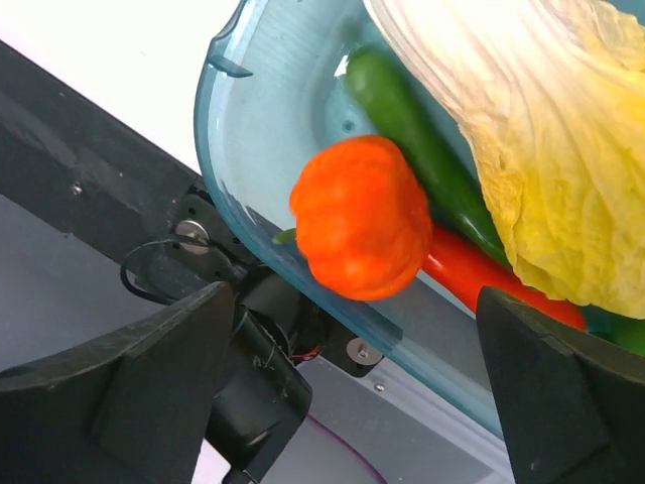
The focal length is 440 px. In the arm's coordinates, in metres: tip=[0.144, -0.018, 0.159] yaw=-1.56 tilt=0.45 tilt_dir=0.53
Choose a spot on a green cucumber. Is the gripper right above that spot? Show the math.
Green cucumber: pixel (421, 142)
Spot straight below the gripper: (387, 216)
Gap right in the picture ≈ 0.008 m
Gap up in the picture ≈ 0.021 m
Picture right, in the arm's axes = (cos(yaw), sin(yaw)) = (cos(-1.56), sin(-1.56)) = (0.011, -1.000)
Picture up, in the arm's axes = (-sin(yaw), cos(yaw)) = (1.000, 0.011)
Move = gap right × picture right + gap up × picture up = 0.008 × (0.011, -1.000) + 0.021 × (1.000, 0.011) = (0.021, -0.008) m
Target = tip + move = (0.144, -0.018) + (0.021, -0.008) = (0.165, -0.026) m
Length of the move = √(0.021² + (-0.008)²) = 0.022 m
Lined up (within 0.02 m)? 0.022 ≥ 0.02, so no
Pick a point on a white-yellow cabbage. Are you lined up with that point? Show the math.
White-yellow cabbage: pixel (623, 171)
Spot straight below the gripper: (387, 216)
Gap right in the picture ≈ 0.090 m
Gap up in the picture ≈ 0.034 m
Picture right, in the arm's axes = (cos(yaw), sin(yaw)) = (cos(-1.56), sin(-1.56)) = (0.011, -1.000)
Picture up, in the arm's axes = (-sin(yaw), cos(yaw)) = (1.000, 0.011)
Move = gap right × picture right + gap up × picture up = 0.090 × (0.011, -1.000) + 0.034 × (1.000, 0.011) = (0.035, -0.090) m
Target = tip + move = (0.144, -0.018) + (0.035, -0.090) = (0.179, -0.108) m
Length of the move = √(0.035² + (-0.090)²) = 0.097 m
Lined up (within 0.02 m)? 0.097 ≥ 0.02, so no
